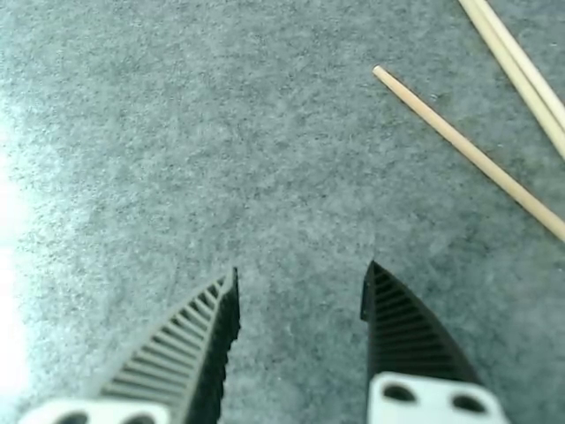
the spot at pixel (224,162)-to-spot at pixel (205,24) depth gap (cm): 4
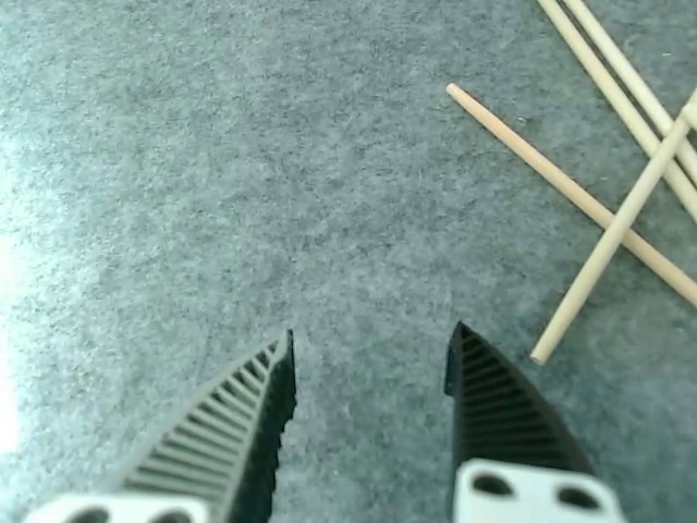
the spot at pixel (586,307)-to-spot at pixel (373,195) depth gap (cm): 3
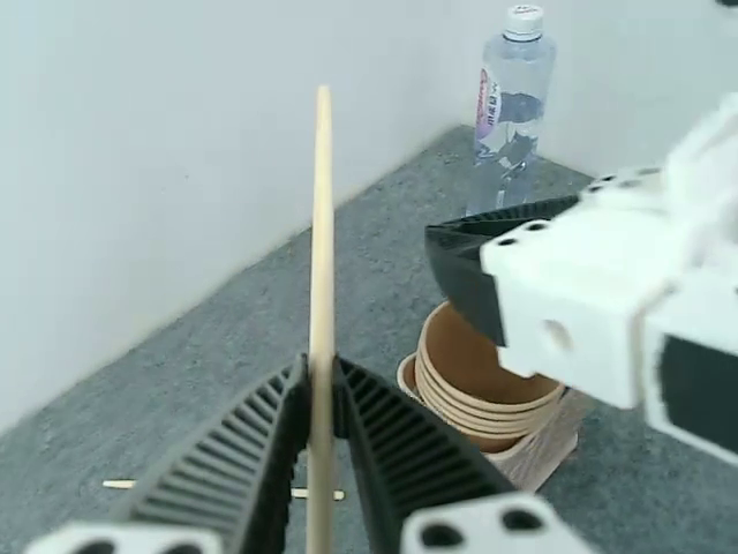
the spot at pixel (733,426)-to-spot at pixel (368,185) depth gap (cm): 55
